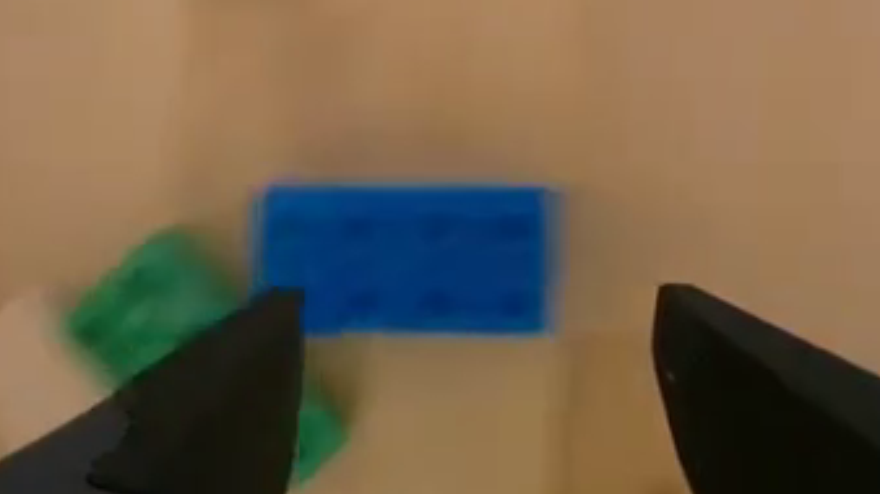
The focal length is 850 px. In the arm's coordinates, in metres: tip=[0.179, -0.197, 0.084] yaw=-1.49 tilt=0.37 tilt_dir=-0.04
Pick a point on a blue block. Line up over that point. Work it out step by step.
Blue block: at (404, 256)
Spot straight below the gripper: (419, 271)
Error right in the picture: about -0.004 m
Error up in the picture: about 0.003 m
Picture right, in the arm's axes = (cos(yaw), sin(yaw)) = (cos(-1.49), sin(-1.49)) = (0.081, -0.997)
Picture up, in the arm's axes = (-sin(yaw), cos(yaw)) = (0.997, 0.081)
Move = error right * picture right + error up * picture up = -0.004 * (0.081, -0.997) + 0.003 * (0.997, 0.081) = (0.003, 0.004) m
Target = tip + move = (0.179, -0.197) + (0.003, 0.004) = (0.182, -0.193) m
Distance to move = sqrt(0.003^2 + 0.004^2) = 0.005 m
Lined up before the move (within 0.02 m)? 0.005 < 0.02, so yes
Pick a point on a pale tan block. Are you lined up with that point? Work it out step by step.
Pale tan block: at (11, 352)
Spot straight below the gripper: (419, 271)
Error right in the picture: about -0.101 m
Error up in the picture: about -0.021 m
Picture right, in the arm's axes = (cos(yaw), sin(yaw)) = (cos(-1.49), sin(-1.49)) = (0.081, -0.997)
Picture up, in the arm's axes = (-sin(yaw), cos(yaw)) = (0.997, 0.081)
Move = error right * picture right + error up * picture up = -0.101 * (0.081, -0.997) + (-0.021) * (0.997, 0.081) = (-0.029, 0.099) m
Target = tip + move = (0.179, -0.197) + (-0.029, 0.099) = (0.150, -0.098) m
Distance to move = sqrt((-0.029)^2 + 0.099^2) = 0.103 m
Lined up (within 0.02 m)? 0.103 >= 0.02, so no
